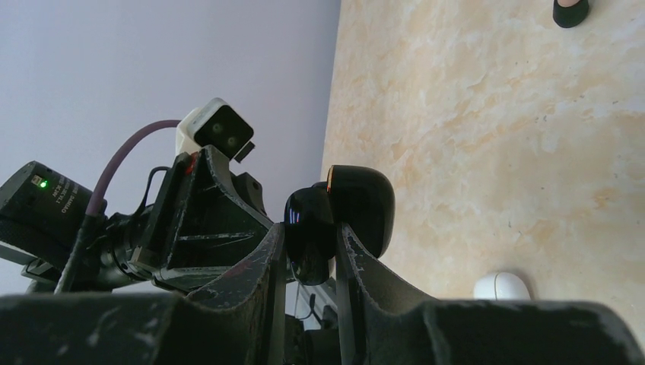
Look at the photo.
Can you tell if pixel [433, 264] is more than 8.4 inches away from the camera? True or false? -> true
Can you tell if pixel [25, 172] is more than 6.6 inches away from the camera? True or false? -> true
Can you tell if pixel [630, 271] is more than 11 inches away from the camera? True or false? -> false
